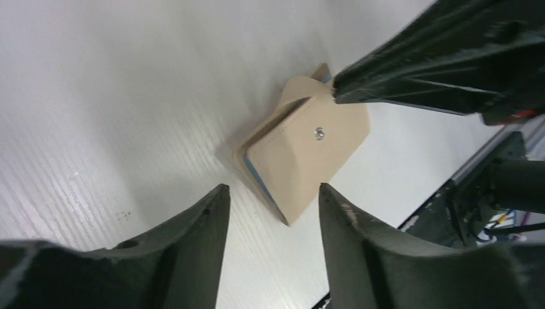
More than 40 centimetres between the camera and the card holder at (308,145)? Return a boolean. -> False
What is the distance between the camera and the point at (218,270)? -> 11.8 centimetres
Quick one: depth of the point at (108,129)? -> 15.7 centimetres
